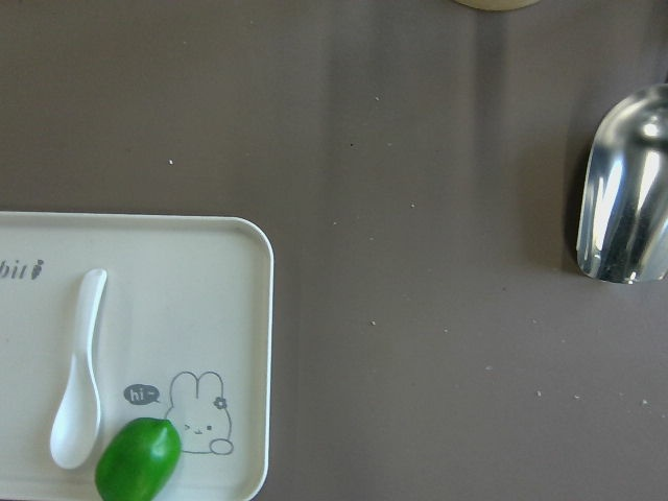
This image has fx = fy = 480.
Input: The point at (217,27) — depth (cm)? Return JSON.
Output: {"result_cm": 40.8}
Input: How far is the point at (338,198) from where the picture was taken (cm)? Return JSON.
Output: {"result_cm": 39.3}
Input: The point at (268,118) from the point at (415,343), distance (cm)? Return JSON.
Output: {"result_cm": 21.9}
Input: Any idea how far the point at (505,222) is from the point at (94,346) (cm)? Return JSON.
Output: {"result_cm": 34.4}
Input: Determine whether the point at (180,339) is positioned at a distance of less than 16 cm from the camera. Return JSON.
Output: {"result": false}
